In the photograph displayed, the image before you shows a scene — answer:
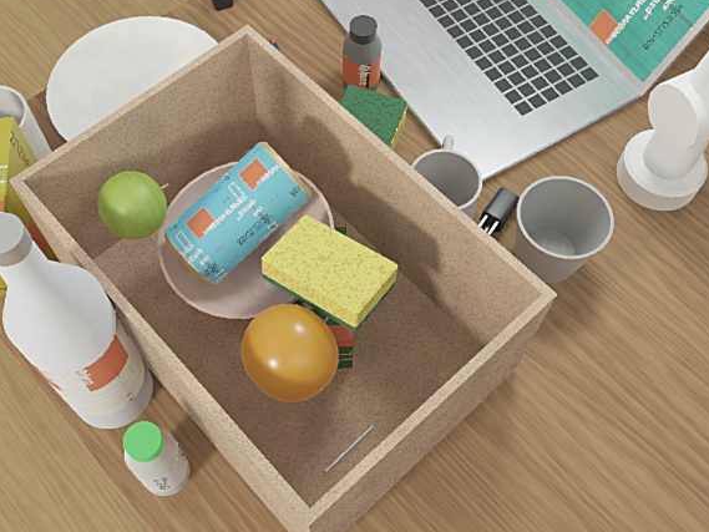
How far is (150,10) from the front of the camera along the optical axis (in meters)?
2.213

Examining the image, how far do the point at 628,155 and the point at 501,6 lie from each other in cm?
25.8

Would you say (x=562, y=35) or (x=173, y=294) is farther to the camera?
(x=562, y=35)

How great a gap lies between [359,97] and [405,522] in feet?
1.463

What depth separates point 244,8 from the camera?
100.8 cm

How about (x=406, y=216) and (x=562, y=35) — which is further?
(x=562, y=35)

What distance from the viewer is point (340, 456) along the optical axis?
0.750 meters

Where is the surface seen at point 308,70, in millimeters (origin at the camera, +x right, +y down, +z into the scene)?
(-54, -230, 965)

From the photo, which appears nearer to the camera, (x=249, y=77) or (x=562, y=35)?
(x=249, y=77)

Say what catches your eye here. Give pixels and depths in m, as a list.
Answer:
- sponge [329, 272]: 0.675 m
- can [237, 214]: 0.695 m
- bottle [156, 459]: 0.660 m
- laptop [523, 42]: 0.974 m

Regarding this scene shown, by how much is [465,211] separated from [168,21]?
0.437 metres

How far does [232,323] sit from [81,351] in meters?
0.218

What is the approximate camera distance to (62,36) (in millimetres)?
2164

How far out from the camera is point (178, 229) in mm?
703

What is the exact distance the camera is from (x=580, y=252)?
2.770ft

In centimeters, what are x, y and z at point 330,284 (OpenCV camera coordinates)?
(-1.9, 1.5, 66.7)

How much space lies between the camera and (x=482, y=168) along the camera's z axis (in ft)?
2.926

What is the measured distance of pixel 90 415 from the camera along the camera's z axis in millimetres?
727
